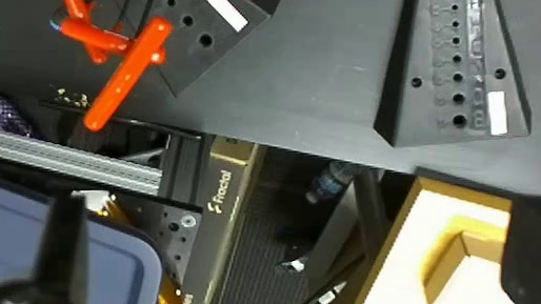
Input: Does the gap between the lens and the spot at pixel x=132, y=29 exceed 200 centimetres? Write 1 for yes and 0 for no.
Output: 0
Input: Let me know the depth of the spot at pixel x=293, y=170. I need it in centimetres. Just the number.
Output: 177.4
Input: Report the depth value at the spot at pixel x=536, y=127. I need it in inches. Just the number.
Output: 33.6
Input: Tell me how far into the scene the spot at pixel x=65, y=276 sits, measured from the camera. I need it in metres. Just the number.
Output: 0.122
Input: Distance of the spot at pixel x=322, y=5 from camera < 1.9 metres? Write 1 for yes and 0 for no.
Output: 1
